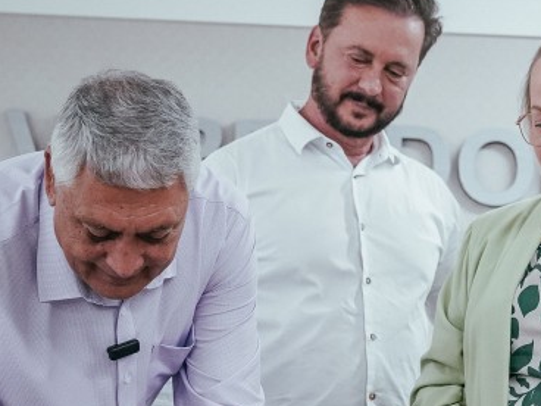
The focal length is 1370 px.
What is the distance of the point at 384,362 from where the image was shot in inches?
119

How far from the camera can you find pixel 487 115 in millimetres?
4402

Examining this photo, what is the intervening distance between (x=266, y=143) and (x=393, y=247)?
15.5 inches

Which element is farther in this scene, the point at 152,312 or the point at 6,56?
the point at 6,56

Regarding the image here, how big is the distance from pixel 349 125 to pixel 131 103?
1230 mm

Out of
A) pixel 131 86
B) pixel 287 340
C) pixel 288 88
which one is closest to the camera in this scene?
pixel 131 86

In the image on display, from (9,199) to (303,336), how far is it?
1.00 metres

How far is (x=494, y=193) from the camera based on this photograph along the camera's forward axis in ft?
14.3

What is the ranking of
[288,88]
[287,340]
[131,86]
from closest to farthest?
[131,86] < [287,340] < [288,88]

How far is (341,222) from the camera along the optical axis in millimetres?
3122

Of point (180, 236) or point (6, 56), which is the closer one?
point (180, 236)

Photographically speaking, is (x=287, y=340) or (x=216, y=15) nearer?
(x=287, y=340)

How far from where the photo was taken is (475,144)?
171 inches

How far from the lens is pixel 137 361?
2231 mm

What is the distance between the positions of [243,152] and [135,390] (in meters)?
1.10

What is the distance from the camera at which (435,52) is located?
446 cm

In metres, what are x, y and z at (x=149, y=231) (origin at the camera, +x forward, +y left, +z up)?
(2.01, 0.17, -0.04)

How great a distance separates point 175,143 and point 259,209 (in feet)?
3.80

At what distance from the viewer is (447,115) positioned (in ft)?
14.5

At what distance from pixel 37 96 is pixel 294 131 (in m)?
1.51

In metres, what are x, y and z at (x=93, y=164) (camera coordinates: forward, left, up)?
(1.97, 0.25, 0.05)

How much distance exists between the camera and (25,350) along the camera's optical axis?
7.09ft

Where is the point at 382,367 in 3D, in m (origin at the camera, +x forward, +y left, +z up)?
(3.00, -0.25, -0.36)
